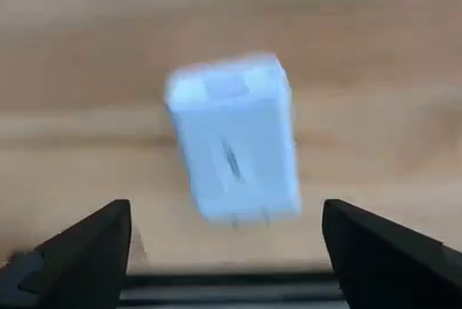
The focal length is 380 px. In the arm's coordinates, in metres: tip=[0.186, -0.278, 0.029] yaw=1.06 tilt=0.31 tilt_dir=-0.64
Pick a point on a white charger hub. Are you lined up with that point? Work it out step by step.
White charger hub: at (228, 97)
Going straight down, the gripper lands at: (226, 178)
Gap right in the image ~ 0.000 m
Gap up in the image ~ 0.027 m
Image right, in the arm's axes = (cos(yaw), sin(yaw)) = (cos(1.06), sin(1.06)) = (0.489, 0.872)
Image up, in the arm's axes = (-sin(yaw), cos(yaw)) = (-0.872, 0.489)
Move = gap right * image right + gap up * image up = 0.000 * (0.489, 0.872) + 0.027 * (-0.872, 0.489) = (-0.024, 0.013) m
New position = tip + move = (0.186, -0.278) + (-0.024, 0.013) = (0.162, -0.265) m
Length of the move = sqrt((-0.024)**2 + 0.013**2) = 0.027 m
Lined up (within 0.02 m)? 0.027 >= 0.02, so no
